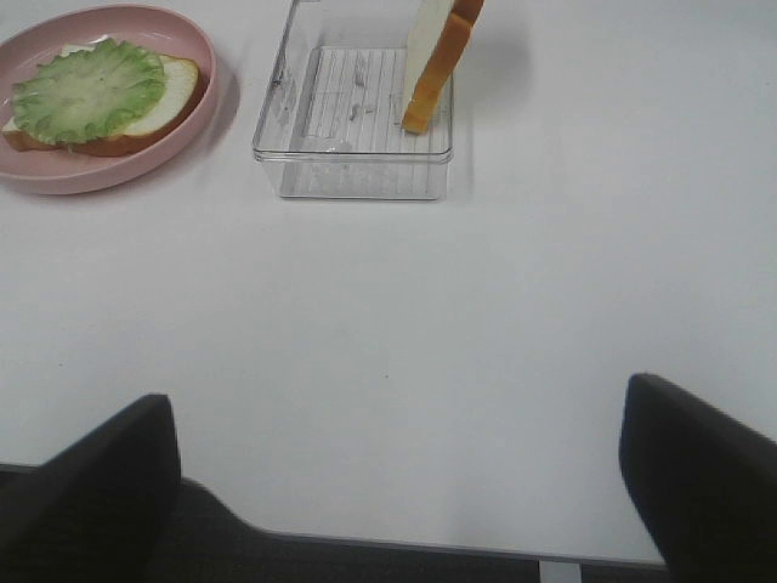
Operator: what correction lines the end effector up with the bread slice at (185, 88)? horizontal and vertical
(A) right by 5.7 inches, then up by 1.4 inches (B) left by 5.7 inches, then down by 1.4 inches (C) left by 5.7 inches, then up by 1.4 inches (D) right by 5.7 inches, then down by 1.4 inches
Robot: C
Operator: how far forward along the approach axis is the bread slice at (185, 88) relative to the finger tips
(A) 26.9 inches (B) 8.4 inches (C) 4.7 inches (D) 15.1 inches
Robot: D
